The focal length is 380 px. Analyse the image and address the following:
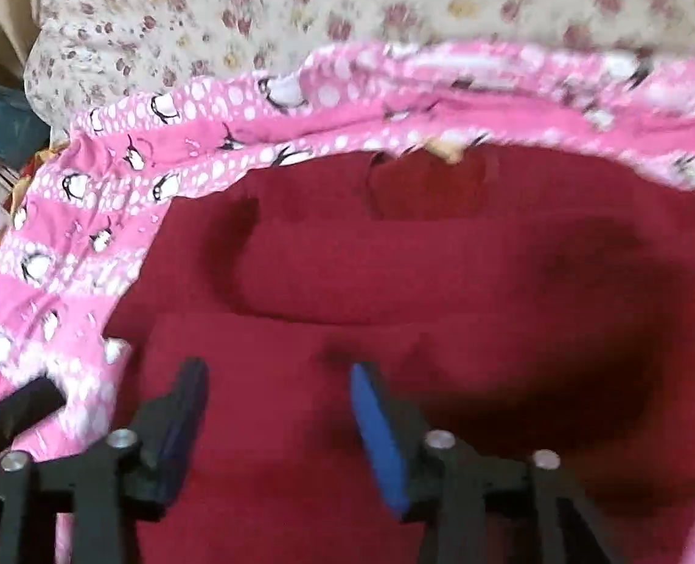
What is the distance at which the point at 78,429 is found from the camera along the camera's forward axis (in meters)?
0.235

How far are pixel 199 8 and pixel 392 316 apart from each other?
437 mm

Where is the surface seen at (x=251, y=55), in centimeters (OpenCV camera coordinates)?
(-9.5, -25.1, 34.6)

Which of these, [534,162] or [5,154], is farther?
[5,154]

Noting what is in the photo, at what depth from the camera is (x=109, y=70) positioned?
0.450 m

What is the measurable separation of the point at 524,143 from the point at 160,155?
0.448 meters

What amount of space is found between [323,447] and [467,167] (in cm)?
20.3

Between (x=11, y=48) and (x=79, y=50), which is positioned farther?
(x=11, y=48)

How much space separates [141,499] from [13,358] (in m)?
0.497

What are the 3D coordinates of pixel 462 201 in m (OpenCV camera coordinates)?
(0.077, -0.051, 0.233)

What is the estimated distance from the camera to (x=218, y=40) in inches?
14.14

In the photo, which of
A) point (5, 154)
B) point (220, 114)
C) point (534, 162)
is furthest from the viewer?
point (5, 154)

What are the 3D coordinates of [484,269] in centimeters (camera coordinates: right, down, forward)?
(7.6, -0.6, 19.6)

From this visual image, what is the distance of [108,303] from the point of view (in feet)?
1.050

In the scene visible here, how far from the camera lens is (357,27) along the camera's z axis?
290 mm

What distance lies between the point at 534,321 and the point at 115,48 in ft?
2.145

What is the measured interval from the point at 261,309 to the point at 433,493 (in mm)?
183

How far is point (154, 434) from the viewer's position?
7.7 cm

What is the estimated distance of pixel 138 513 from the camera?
0.201 feet

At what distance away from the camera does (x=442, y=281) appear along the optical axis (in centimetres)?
20.3

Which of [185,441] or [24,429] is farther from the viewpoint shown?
[24,429]

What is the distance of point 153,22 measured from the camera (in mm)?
382

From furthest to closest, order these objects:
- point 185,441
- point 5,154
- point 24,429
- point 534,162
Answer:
point 5,154
point 534,162
point 24,429
point 185,441
